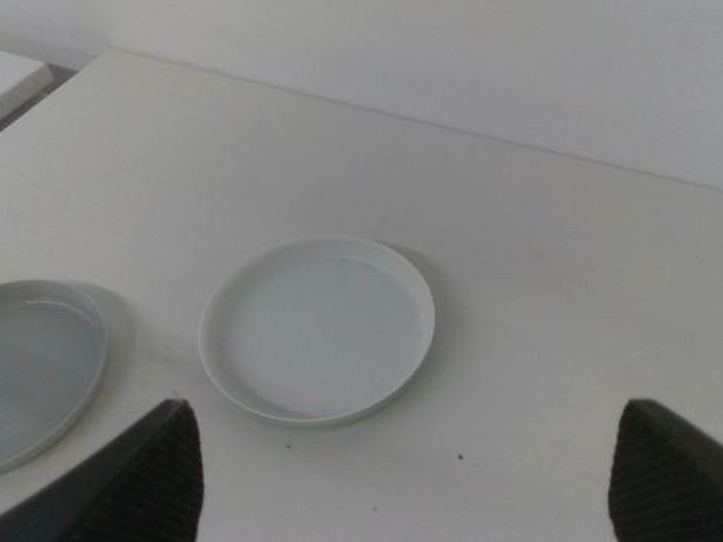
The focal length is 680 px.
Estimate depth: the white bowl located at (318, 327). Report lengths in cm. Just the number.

55.8

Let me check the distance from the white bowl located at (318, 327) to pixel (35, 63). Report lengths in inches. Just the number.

23.3

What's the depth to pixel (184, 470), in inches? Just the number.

4.3

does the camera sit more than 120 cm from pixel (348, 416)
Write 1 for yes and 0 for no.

0

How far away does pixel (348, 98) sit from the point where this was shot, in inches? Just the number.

30.0

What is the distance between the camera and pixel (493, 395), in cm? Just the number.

51.0

